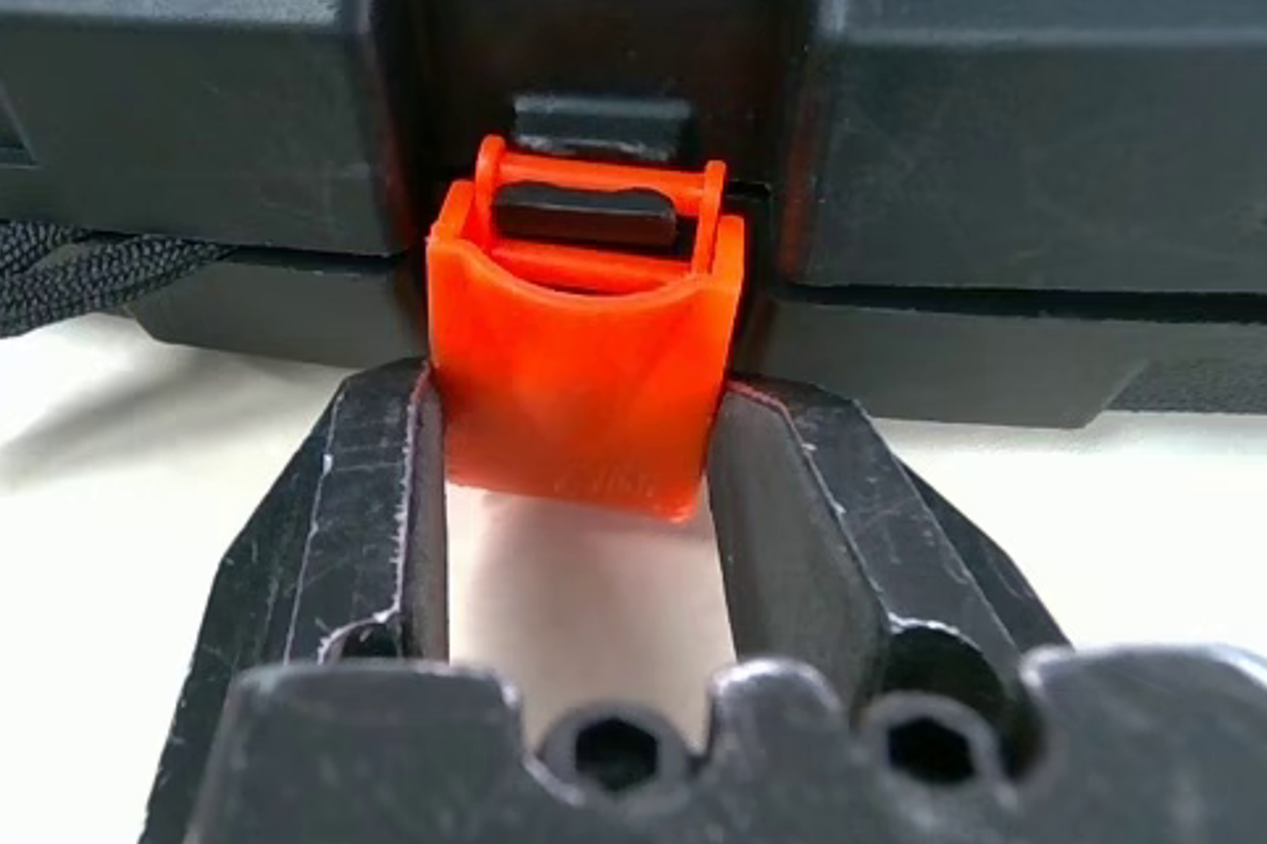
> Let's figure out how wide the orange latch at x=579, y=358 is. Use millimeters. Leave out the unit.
27
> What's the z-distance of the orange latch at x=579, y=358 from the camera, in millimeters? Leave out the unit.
93
